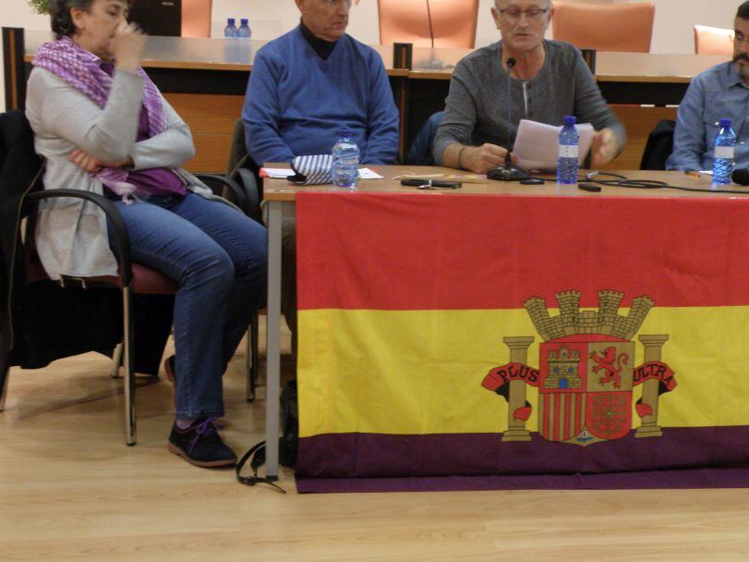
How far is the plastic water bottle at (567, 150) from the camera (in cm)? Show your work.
Edges: (571, 116), (566, 185)
Real span ≈ 17.1 cm
Span in pixels = √((571 - 566)² + (185 - 116)²) = 69 px
Focal length ≈ 920 px
Distance from the camera = focal length × real span / span in pixels = 920 × 17.1 / 69 = 228.0 cm
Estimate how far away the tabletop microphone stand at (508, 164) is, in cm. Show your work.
Edges: (514, 57), (497, 180)
Real span ≈ 30.9 cm
Span in pixels = √((514 - 497)² + (180 - 57)²) = 124 px
Distance from the camera = focal length × real span / span in pixels = 920 × 30.9 / 124 = 229.3 cm
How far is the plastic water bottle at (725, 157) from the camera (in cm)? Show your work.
Edges: (726, 118), (722, 185)
Real span ≈ 18.7 cm
Span in pixels = √((726 - 722)² + (185 - 118)²) = 67 px
Distance from the camera = focal length × real span / span in pixels = 920 × 18.7 / 67 = 256.8 cm
